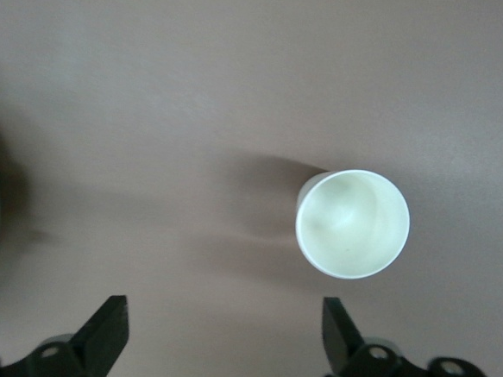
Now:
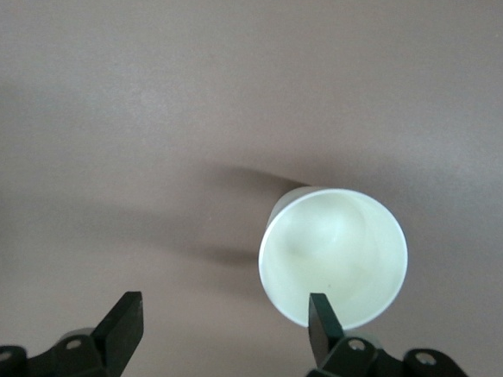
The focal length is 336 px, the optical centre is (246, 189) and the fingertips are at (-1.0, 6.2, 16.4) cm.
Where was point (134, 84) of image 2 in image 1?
[189, 88]
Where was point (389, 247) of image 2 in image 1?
[396, 216]
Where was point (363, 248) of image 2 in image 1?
[374, 219]
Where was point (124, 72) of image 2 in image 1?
[182, 78]
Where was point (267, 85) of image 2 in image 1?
[296, 89]
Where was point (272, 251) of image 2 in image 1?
[303, 224]
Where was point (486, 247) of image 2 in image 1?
[476, 224]
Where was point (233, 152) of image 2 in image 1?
[268, 144]
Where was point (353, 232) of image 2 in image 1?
[366, 207]
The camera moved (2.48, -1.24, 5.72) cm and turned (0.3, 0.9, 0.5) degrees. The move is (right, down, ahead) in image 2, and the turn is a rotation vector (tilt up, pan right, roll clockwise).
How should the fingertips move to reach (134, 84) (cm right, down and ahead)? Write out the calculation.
Same point in image 1: (189, 88)
Lens distortion: small
With the camera's turn undone = (189, 88) rotated by (-0.3, -0.9, -0.5) degrees = (183, 90)
Disparity in x = 183 - 134 = 49 px
Pixels from centre = 183 - 246 = -63 px
Depth = (focal length * move right - pixels from centre * move ahead) / disparity = (336 * 2.48 - (-63) * 5.72) / 49 = (833.28 - (-360.36)) / 49 = 1193.64 / 49 = 24.4 cm
Right of the camera = (x - centre x) * depth / focal length = (134 - 246) * 24.4 / 336 = -8.1 cm
Down from the camera = (y - centre y) * depth / focal length = (84 - 189) * 24.4 / 336 = -7.6 cm
Offset = (right, down, depth) - fingertips = (-8.1, -7.6, 24.4) - (-1.0, 6.2, 16.4) = (-7.1, -13.8, 8.0) cm
Between the fingers? no
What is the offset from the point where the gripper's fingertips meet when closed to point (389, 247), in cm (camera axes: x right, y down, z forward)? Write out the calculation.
Same point in image 1: (396, 216)
Lens distortion: small
With the camera's turn undone = (396, 216) rotated by (-0.3, -0.9, -0.5) degrees = (390, 216)
Disparity in y = 216 - 247 = -31 px
Pixels from centre = 216 - 189 = 27 px
Depth = (focal length * move down - pixels from centre * move ahead) / disparity = (336 * (-1.24) - 27 * 5.72) / (-31) = (-416.64 - 154.44) / (-31) = -571.08 / (-31) = 18.4 cm
Right of the camera = (x - centre x) * depth / focal length = (389 - 246) * 18.4 / 336 = 7.8 cm
Down from the camera = (y - centre y) * depth / focal length = (247 - 189) * 18.4 / 336 = 3.2 cm
Offset = (right, down, depth) - fingertips = (7.8, 3.2, 18.4) - (-1.0, 6.2, 16.4) = (8.8, -3.0, 2.0) cm
Between the fingers? no
